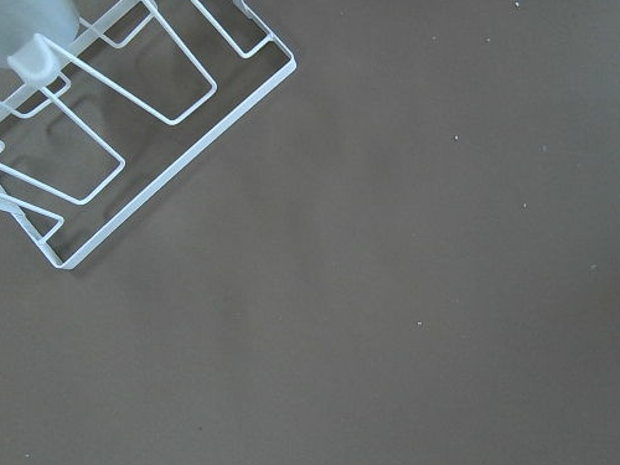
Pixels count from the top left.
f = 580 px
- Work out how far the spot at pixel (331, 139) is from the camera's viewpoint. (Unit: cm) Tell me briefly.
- The spot at pixel (331, 139) has a depth from the camera of 41 cm.
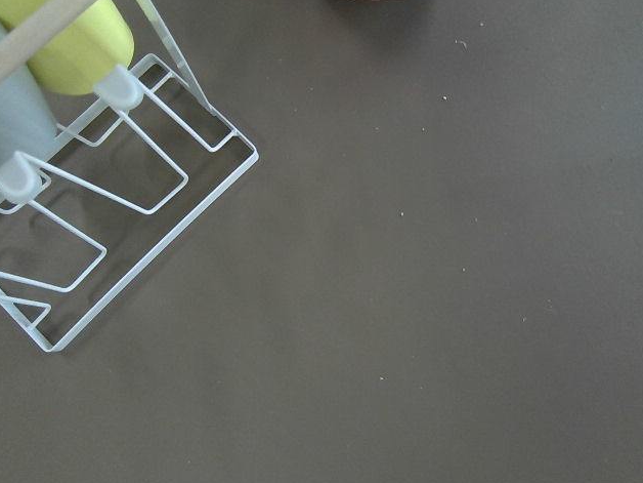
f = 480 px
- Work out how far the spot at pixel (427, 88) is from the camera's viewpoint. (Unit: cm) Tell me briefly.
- The spot at pixel (427, 88) has a depth from the camera of 41 cm.
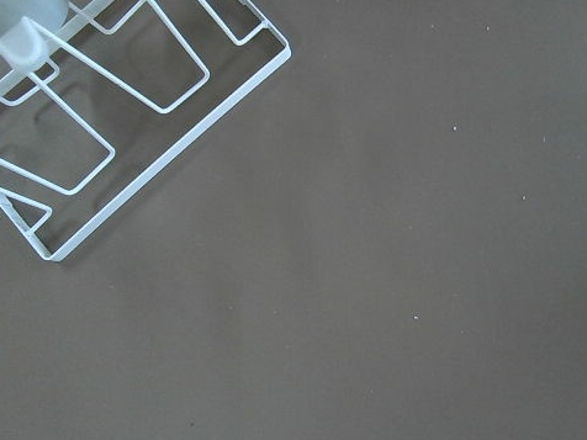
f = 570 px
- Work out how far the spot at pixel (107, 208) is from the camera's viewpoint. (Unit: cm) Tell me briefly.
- The spot at pixel (107, 208) has a depth from the camera of 41 cm.
